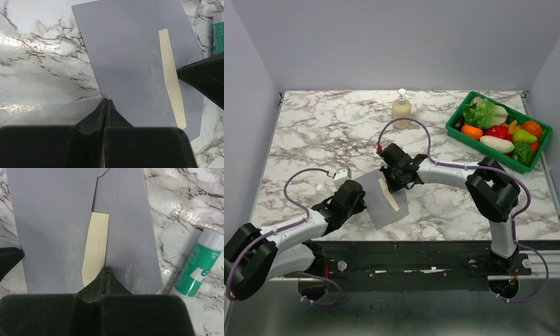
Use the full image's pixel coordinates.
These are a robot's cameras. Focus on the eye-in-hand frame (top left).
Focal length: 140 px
Does point (32, 85) lie beyond 9cm of the camera?
Answer: Yes
Would the envelope at (133, 66) be more than 10cm from the camera in this shot?
Answer: Yes
Let me know the depth of point (179, 56).
Answer: 18.5cm
